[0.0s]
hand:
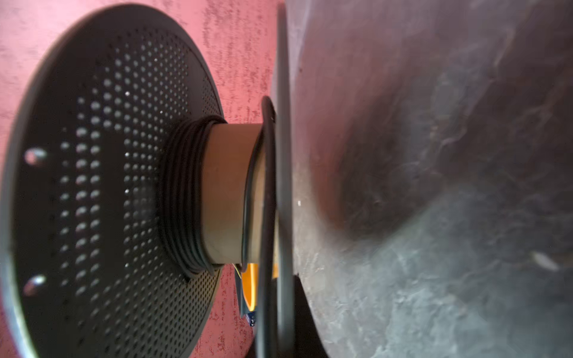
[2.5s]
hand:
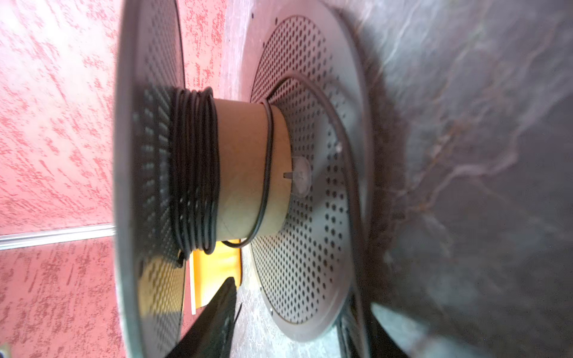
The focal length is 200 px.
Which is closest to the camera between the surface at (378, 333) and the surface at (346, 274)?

the surface at (378, 333)

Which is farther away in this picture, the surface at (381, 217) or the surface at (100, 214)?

the surface at (100, 214)

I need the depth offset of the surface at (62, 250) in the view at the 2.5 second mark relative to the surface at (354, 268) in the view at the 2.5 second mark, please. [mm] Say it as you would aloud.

six hundred nineteen millimetres

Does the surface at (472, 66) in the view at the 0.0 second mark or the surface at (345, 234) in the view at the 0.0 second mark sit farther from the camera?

the surface at (345, 234) in the view at the 0.0 second mark

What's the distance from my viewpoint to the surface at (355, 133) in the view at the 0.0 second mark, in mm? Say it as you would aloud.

one hundred seventy-one millimetres

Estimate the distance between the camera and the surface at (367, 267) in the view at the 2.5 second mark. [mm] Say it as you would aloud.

eighty-three millimetres

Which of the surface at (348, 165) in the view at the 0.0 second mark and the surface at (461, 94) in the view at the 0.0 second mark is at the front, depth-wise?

the surface at (461, 94) in the view at the 0.0 second mark

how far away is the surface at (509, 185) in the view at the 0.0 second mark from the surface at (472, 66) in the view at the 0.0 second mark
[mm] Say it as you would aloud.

fifty-one millimetres

